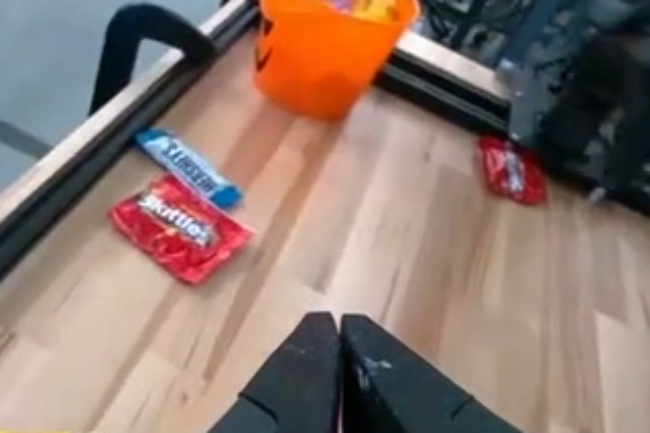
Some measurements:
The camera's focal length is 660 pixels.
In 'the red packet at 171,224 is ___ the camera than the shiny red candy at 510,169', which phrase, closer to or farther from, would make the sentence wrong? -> Farther from
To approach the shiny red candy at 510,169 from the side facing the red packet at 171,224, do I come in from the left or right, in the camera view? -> Left
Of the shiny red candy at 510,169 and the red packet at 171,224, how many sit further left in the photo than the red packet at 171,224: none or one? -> None
